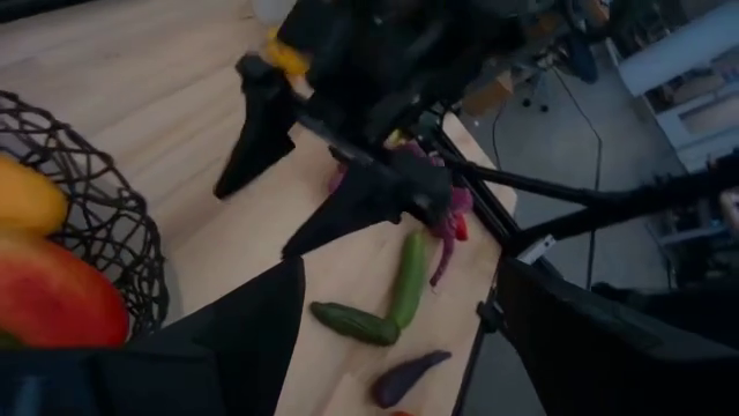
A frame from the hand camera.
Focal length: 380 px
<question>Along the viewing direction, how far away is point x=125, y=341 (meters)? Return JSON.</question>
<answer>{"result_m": 0.277}</answer>
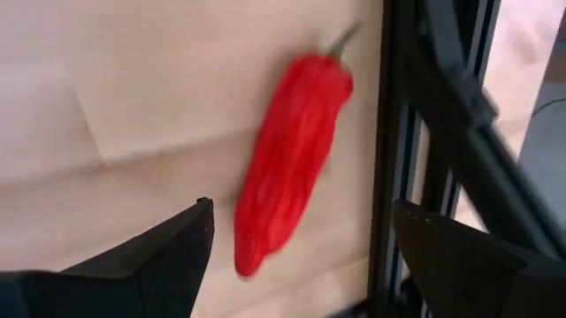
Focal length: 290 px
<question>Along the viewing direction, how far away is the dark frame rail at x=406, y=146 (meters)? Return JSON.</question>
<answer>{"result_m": 0.192}</answer>
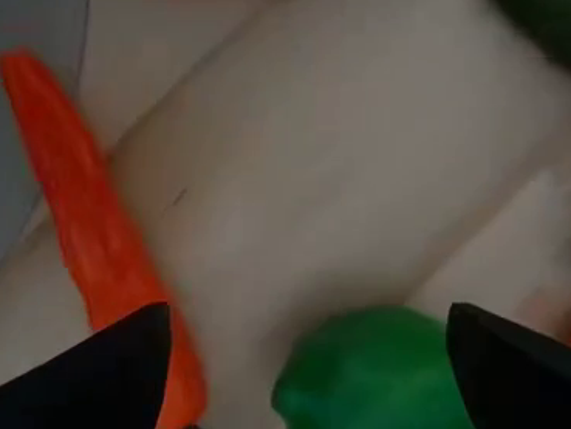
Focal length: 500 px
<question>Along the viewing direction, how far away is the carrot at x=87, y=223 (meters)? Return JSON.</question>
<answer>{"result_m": 0.173}</answer>
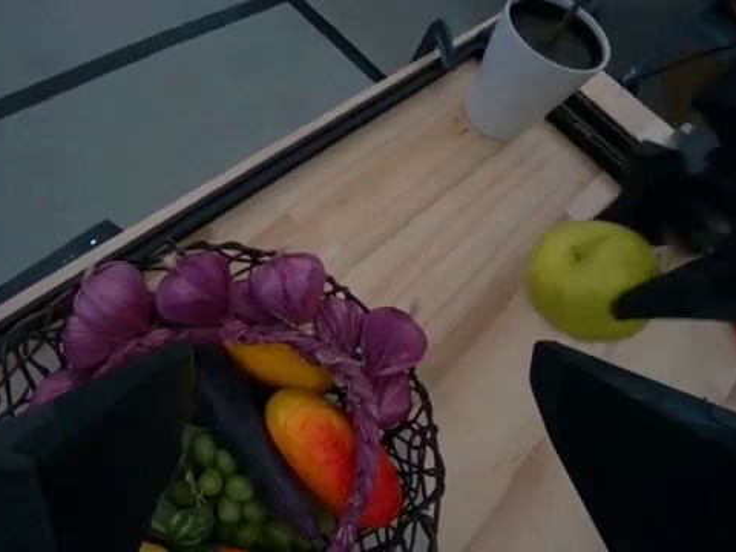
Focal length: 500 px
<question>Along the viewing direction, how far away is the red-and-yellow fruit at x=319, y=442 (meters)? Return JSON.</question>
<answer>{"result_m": 0.336}</answer>
